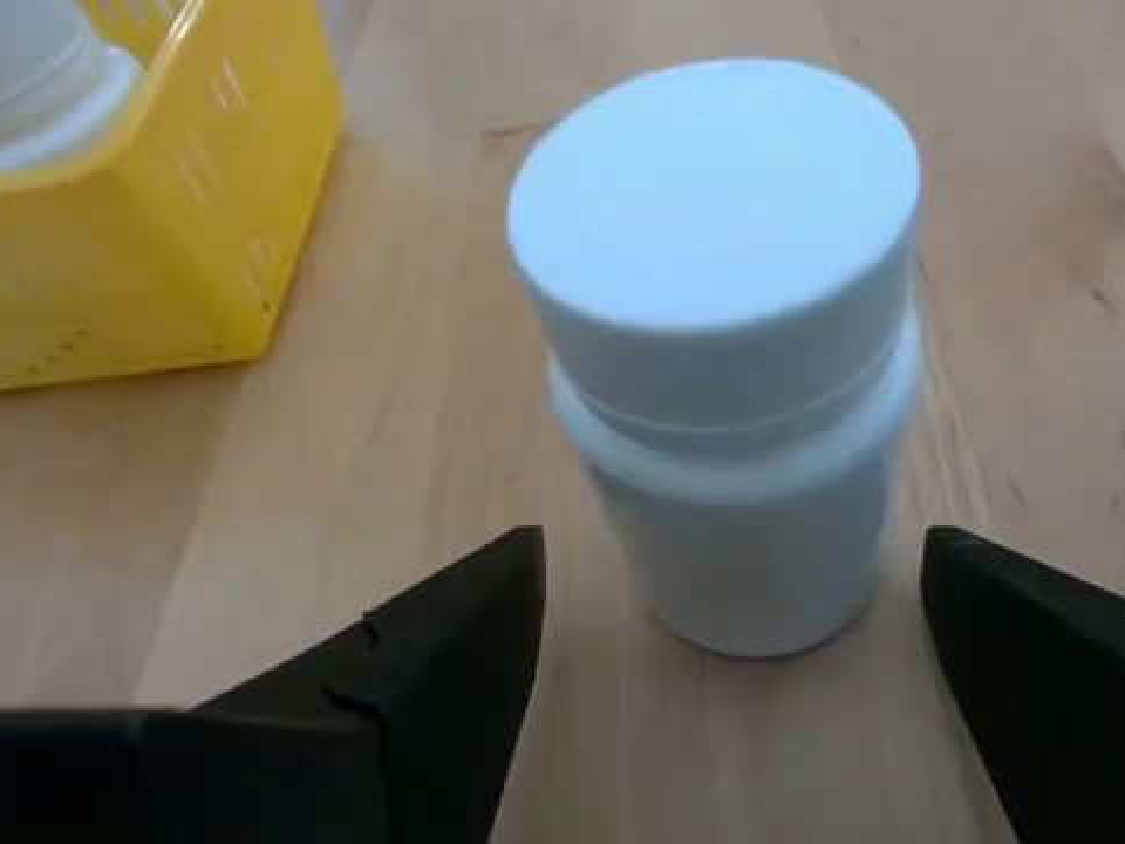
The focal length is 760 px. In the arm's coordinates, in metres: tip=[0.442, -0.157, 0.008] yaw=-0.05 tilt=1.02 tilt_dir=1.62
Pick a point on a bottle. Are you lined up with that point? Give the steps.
Bottle: at (713, 200)
Going straight down, the gripper lands at: (731, 557)
Gap right in the picture ≈ 0.004 m
Gap up in the picture ≈ 0.003 m
Picture right, in the arm's axes = (cos(yaw), sin(yaw)) = (cos(-0.05), sin(-0.05)) = (0.999, -0.050)
Picture up, in the arm's axes = (-sin(yaw), cos(yaw)) = (0.050, 0.999)
Move = gap right × picture right + gap up × picture up = 0.004 × (0.999, -0.050) + 0.003 × (0.050, 0.999) = (0.004, 0.003) m
Target = tip + move = (0.442, -0.157) + (0.004, 0.003) = (0.446, -0.154) m
Distance to move = √(0.004² + 0.003²) = 0.005 m
Lined up (within 0.02 m)? 0.005 < 0.02, so yes
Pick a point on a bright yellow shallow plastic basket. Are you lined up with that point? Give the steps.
Bright yellow shallow plastic basket: at (99, 268)
Going straight down, the gripper lands at: (731, 557)
Gap right in the picture ≈ -0.105 m
Gap up in the picture ≈ 0.050 m
Picture right, in the arm's axes = (cos(yaw), sin(yaw)) = (cos(-0.05), sin(-0.05)) = (0.999, -0.050)
Picture up, in the arm's axes = (-sin(yaw), cos(yaw)) = (0.050, 0.999)
Move = gap right × picture right + gap up × picture up = -0.105 × (0.999, -0.050) + 0.050 × (0.050, 0.999) = (-0.102, 0.055) m
Target = tip + move = (0.442, -0.157) + (-0.102, 0.055) = (0.340, -0.102) m
Distance to move = √((-0.102)² + 0.055²) = 0.116 m
Lined up (within 0.02 m)? 0.116 ≥ 0.02, so no
